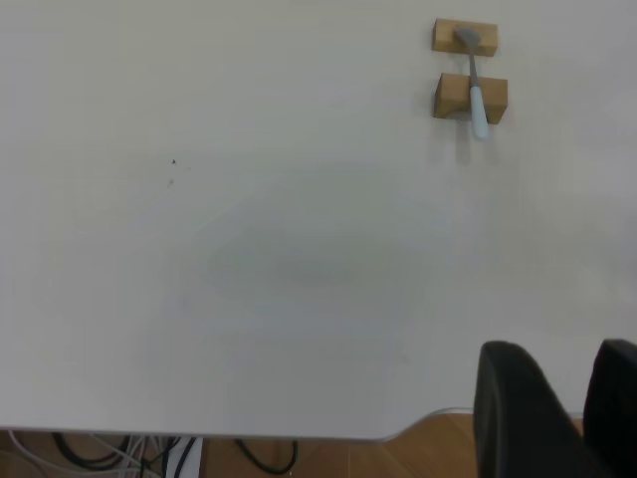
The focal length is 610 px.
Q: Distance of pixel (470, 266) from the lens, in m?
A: 0.519
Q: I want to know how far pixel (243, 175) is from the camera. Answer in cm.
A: 55.0
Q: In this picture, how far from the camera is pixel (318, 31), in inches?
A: 24.4
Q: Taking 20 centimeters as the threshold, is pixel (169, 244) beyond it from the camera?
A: Yes.
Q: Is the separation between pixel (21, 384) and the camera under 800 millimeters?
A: Yes.
